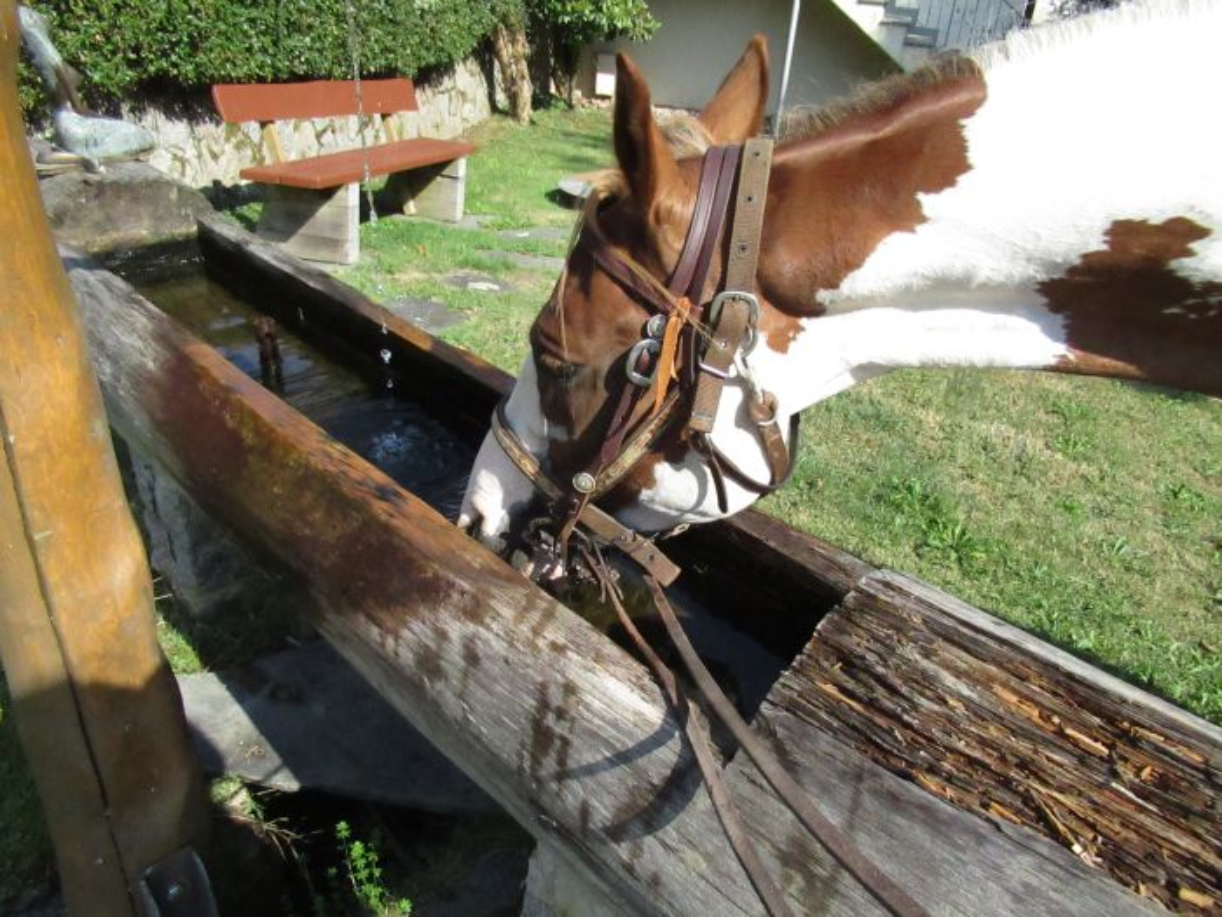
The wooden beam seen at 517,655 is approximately 0.3 m in width.
